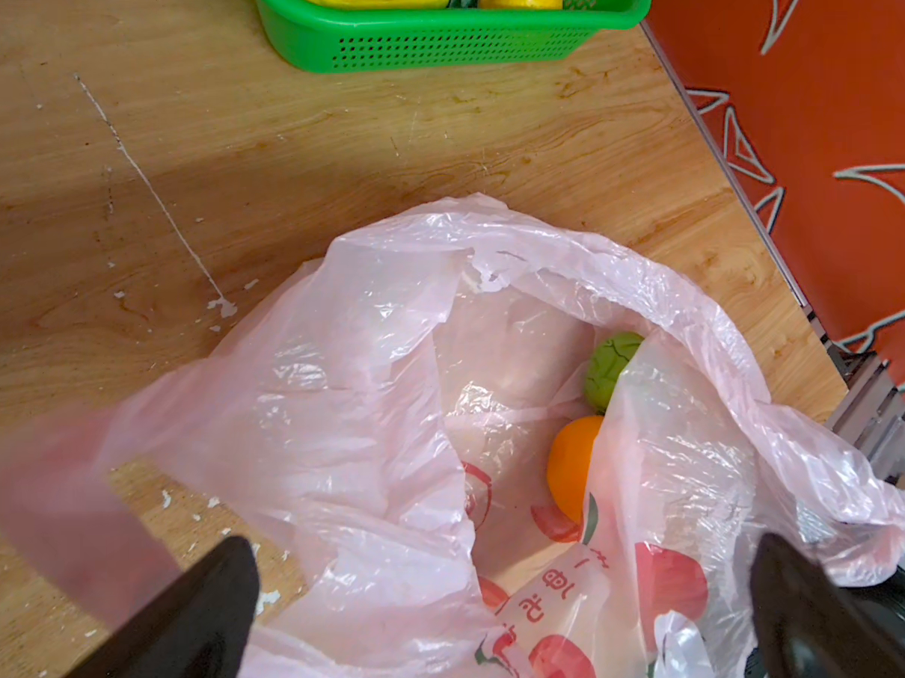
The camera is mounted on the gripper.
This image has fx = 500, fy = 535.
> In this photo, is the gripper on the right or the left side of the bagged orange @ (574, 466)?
Left
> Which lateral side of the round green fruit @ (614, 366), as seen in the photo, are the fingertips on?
Left
